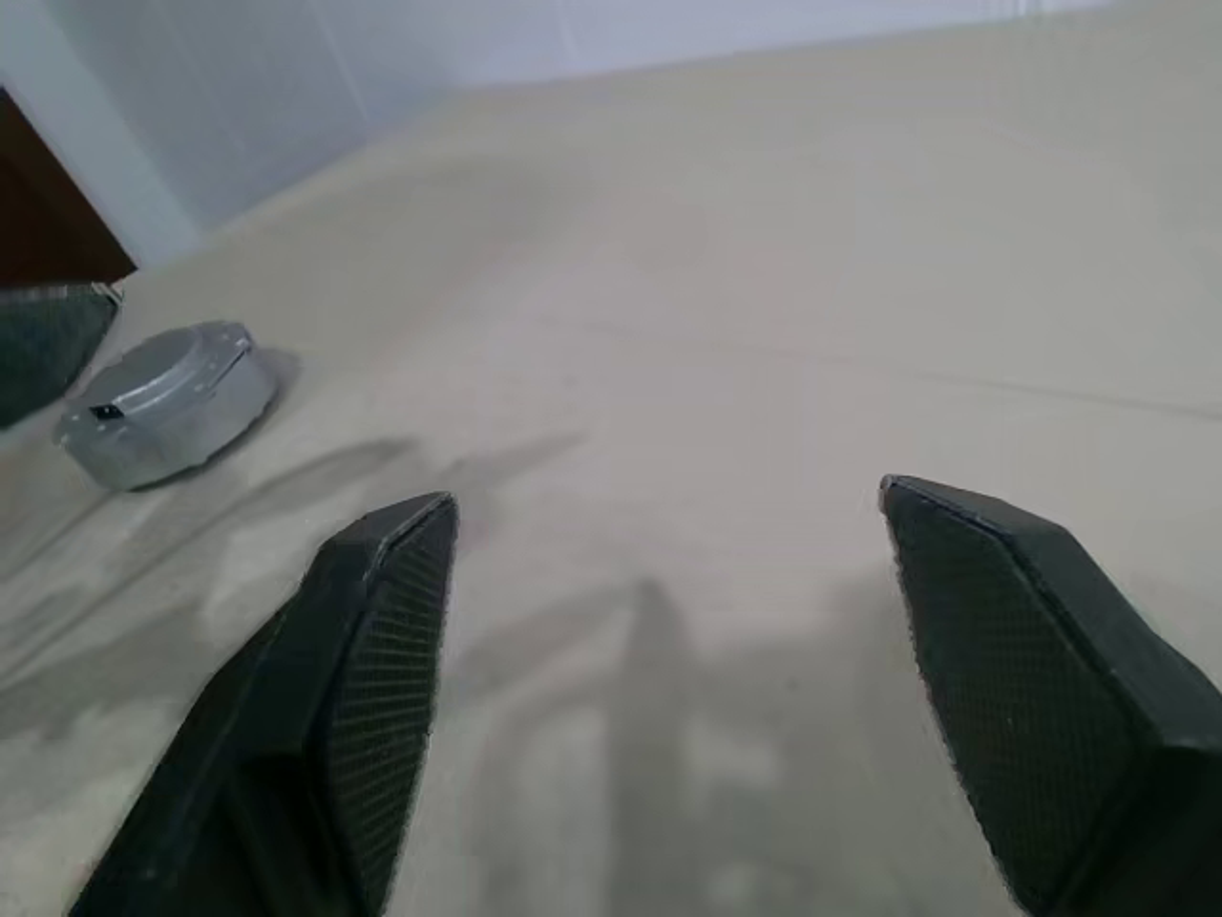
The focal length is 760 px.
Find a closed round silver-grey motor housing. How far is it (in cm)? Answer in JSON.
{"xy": [168, 400], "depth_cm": 29.5}
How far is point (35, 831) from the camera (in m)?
0.193
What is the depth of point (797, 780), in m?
0.141
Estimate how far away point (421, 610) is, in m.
0.087
